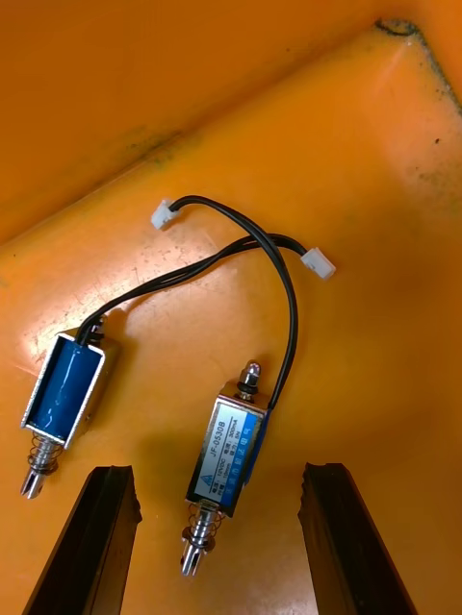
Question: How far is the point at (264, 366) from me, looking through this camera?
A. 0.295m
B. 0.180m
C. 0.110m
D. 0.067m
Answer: C

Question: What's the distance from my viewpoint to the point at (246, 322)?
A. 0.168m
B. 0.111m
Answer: B

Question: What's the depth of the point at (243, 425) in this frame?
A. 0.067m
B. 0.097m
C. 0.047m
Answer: B

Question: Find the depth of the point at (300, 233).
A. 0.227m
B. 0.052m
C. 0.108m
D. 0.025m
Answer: C

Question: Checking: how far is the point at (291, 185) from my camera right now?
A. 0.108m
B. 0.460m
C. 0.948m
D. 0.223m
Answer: A

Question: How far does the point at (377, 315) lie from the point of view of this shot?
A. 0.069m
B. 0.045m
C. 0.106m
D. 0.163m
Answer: C

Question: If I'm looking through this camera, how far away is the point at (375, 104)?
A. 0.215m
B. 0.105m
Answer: B

